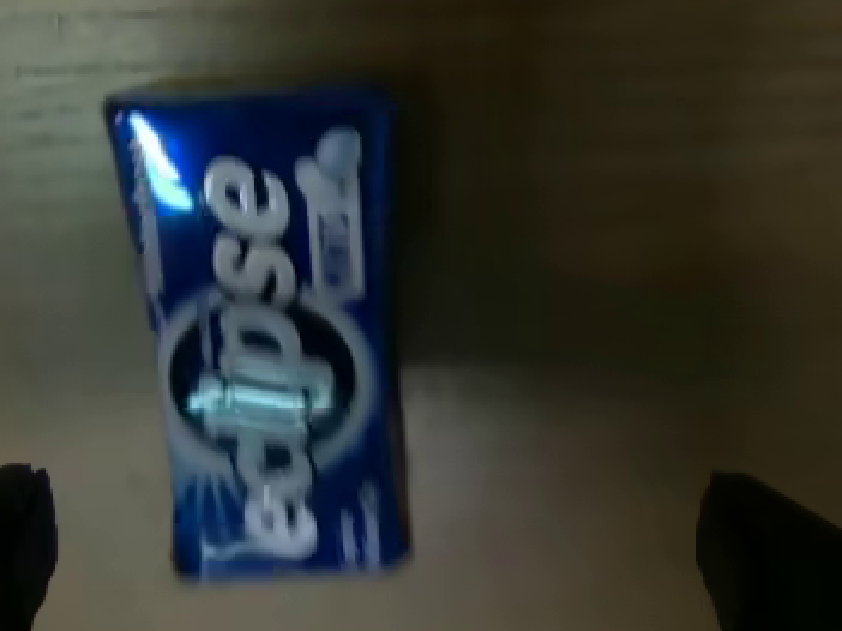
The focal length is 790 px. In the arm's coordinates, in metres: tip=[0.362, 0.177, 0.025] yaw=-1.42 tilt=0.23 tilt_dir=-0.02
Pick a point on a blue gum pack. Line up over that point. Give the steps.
Blue gum pack: pixel (265, 334)
Spot straight below the gripper: (384, 416)
Gap right in the picture ≈ -0.016 m
Gap up in the picture ≈ 0.014 m
Picture right, in the arm's axes = (cos(yaw), sin(yaw)) = (cos(-1.42), sin(-1.42)) = (0.150, -0.989)
Picture up, in the arm's axes = (-sin(yaw), cos(yaw)) = (0.989, 0.150)
Move = gap right * picture right + gap up * picture up = -0.016 * (0.150, -0.989) + 0.014 * (0.989, 0.150) = (0.011, 0.018) m
New position = tip + move = (0.362, 0.177) + (0.011, 0.018) = (0.373, 0.195) m
Distance to move = sqrt(0.011^2 + 0.018^2) = 0.021 m
Lined up before the move (within 0.02 m)? 0.021 >= 0.02, so no
